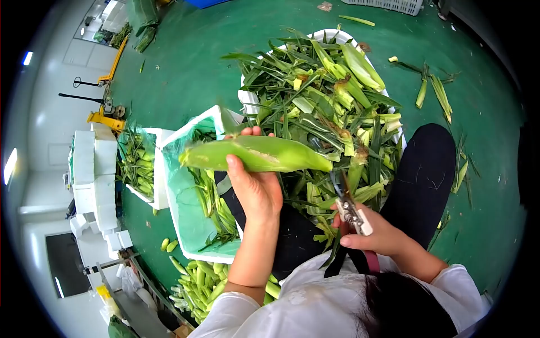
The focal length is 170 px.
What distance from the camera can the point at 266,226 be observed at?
0.28 m

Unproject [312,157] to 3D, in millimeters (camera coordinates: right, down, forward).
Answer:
(75, -15, 285)

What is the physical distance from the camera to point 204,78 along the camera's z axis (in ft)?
3.43

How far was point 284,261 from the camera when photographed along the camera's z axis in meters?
0.40

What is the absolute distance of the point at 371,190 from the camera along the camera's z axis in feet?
1.26

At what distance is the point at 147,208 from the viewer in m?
1.49

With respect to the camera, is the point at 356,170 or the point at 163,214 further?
the point at 163,214

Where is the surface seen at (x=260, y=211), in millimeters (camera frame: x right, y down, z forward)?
(-11, 69, 257)

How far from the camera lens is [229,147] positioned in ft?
0.79

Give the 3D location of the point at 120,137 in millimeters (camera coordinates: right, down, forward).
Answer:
(-1146, -221, 973)

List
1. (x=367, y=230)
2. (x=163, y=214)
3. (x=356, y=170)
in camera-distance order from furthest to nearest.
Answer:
(x=163, y=214) → (x=356, y=170) → (x=367, y=230)

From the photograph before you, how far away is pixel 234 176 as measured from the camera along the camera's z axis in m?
0.23

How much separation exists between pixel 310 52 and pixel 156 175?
0.92 meters

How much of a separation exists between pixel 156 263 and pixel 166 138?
1.74 m

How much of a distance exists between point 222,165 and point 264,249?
0.559 ft

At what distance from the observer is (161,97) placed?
4.365 feet

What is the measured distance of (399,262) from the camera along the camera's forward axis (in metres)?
0.19

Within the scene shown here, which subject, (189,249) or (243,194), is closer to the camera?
(243,194)

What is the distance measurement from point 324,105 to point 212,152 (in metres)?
0.34

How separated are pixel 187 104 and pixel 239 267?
47.31 inches

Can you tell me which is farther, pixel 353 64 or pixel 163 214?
pixel 163 214

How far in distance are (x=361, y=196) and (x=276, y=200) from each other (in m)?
0.27

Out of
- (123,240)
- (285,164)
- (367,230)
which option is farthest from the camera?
(123,240)
